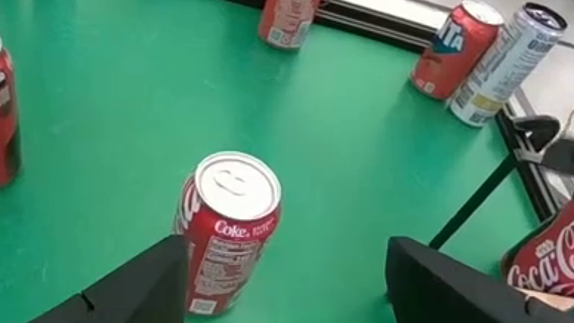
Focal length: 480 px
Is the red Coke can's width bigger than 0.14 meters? Nope
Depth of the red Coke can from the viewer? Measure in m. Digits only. 0.284
